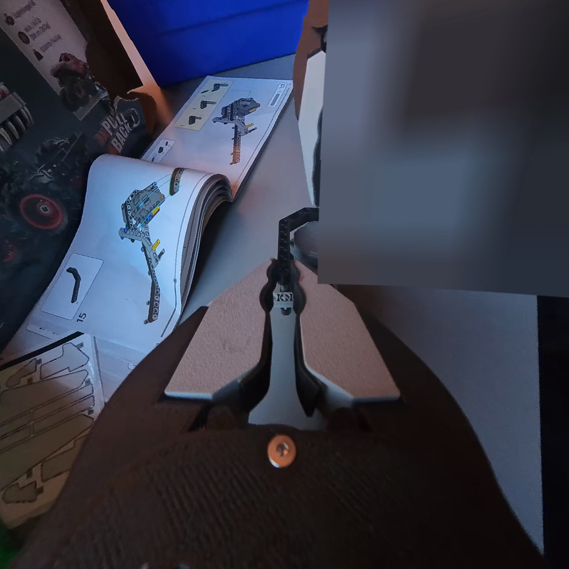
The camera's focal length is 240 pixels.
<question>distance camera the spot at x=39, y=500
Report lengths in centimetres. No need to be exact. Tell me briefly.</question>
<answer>The distance from the camera to the spot at x=39, y=500 is 15 cm.</answer>
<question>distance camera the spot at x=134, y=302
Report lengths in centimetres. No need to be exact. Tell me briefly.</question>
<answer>The distance from the camera to the spot at x=134, y=302 is 19 cm.</answer>
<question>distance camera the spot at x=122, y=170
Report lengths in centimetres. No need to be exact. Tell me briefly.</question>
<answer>The distance from the camera to the spot at x=122, y=170 is 21 cm.</answer>
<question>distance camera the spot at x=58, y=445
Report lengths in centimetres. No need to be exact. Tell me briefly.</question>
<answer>The distance from the camera to the spot at x=58, y=445 is 16 cm.</answer>
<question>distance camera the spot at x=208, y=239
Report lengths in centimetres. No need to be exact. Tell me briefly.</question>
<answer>The distance from the camera to the spot at x=208, y=239 is 22 cm.</answer>
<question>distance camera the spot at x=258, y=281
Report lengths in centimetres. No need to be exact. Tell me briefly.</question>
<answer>The distance from the camera to the spot at x=258, y=281 is 11 cm.</answer>
